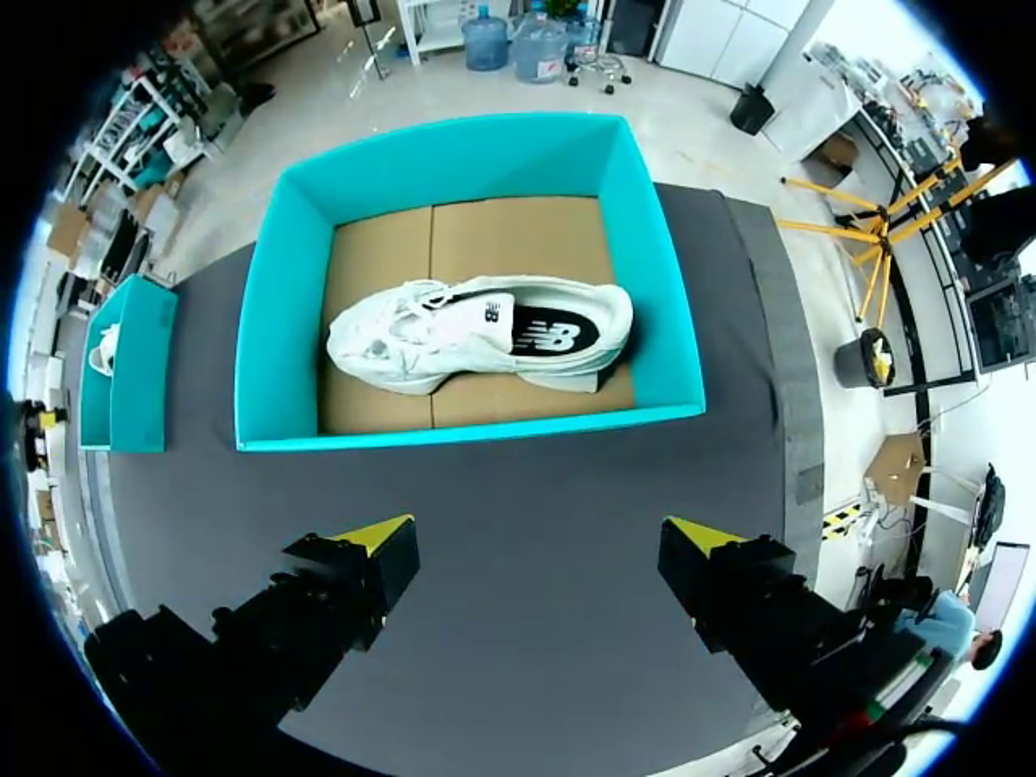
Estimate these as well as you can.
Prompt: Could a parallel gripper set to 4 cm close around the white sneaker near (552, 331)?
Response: no

